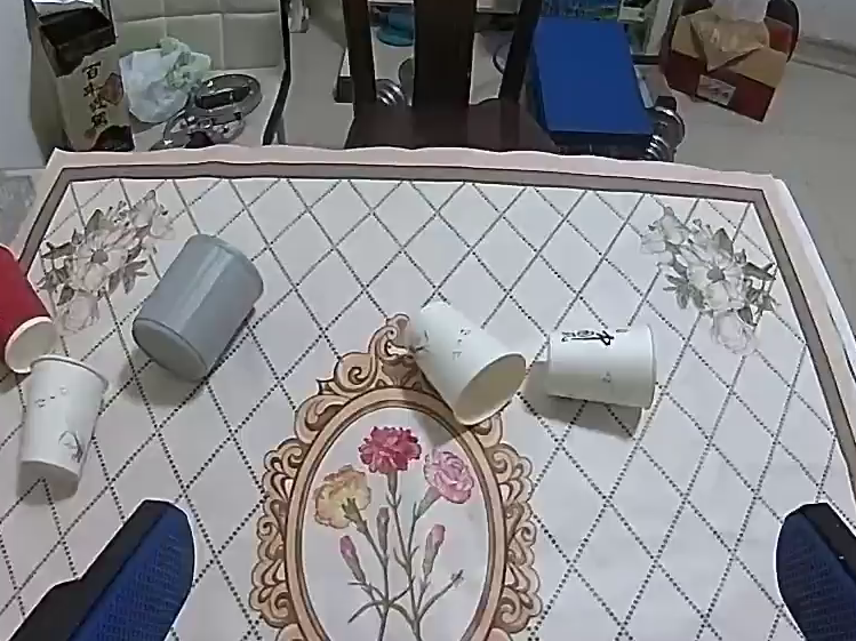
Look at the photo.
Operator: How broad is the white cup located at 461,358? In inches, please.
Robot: 2.4 in
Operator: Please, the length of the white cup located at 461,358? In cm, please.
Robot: 10.4 cm
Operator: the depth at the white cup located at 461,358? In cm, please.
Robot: 54.8 cm
